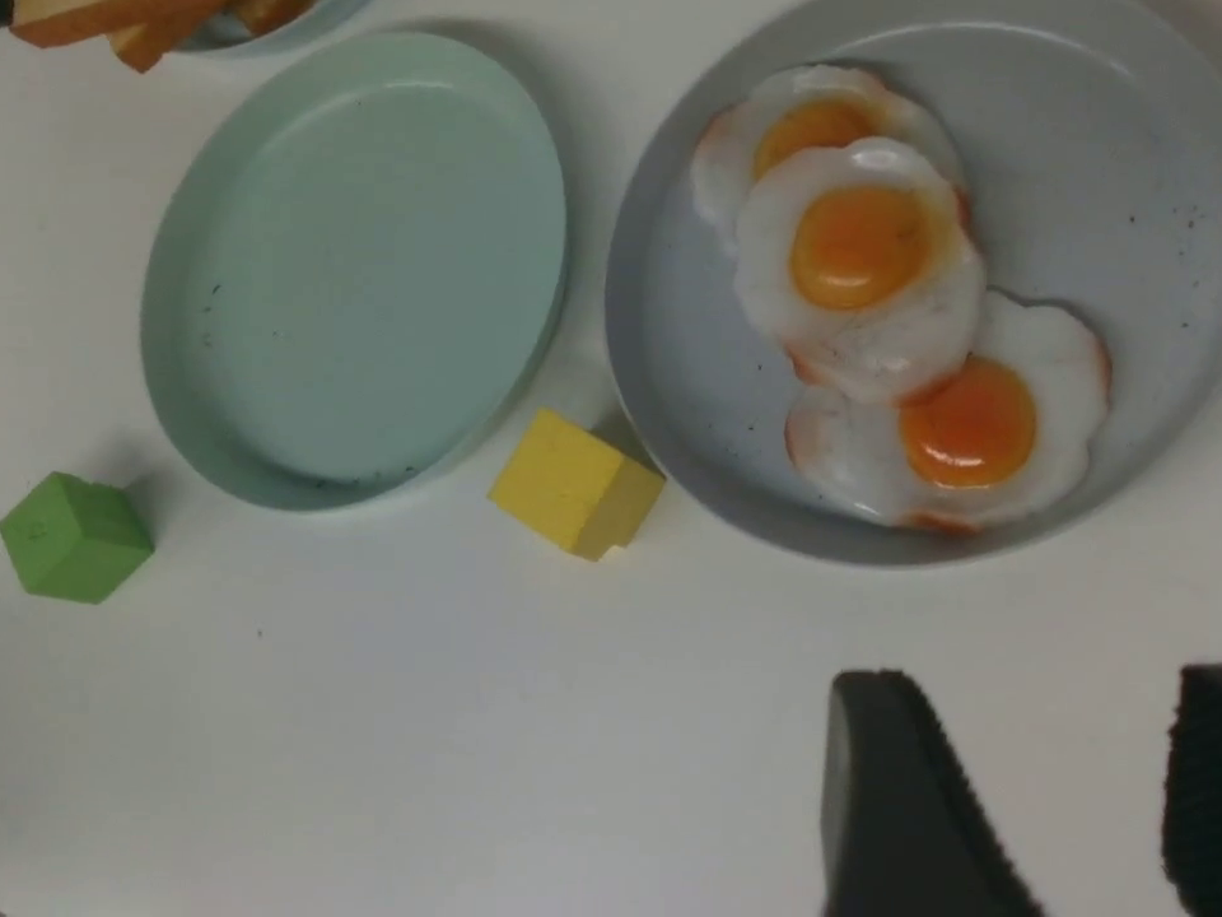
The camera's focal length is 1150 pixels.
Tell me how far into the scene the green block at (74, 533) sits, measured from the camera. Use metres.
0.430 metres
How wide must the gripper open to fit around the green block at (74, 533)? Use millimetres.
52 millimetres
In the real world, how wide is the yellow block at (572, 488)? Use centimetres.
4.6 centimetres
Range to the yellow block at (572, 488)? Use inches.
13.6 inches
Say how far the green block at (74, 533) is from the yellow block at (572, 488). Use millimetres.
204 millimetres
